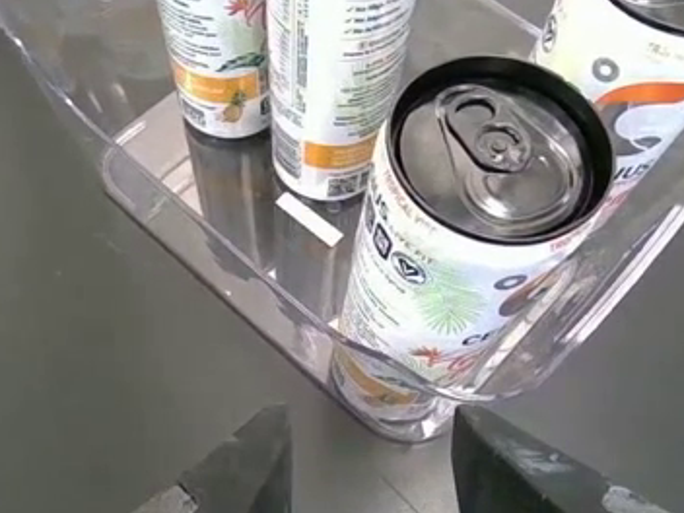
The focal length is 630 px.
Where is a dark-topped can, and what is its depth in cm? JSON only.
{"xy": [492, 150], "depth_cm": 14.9}
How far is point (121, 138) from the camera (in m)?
0.346
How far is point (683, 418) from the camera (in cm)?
29.2
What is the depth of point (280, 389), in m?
0.293
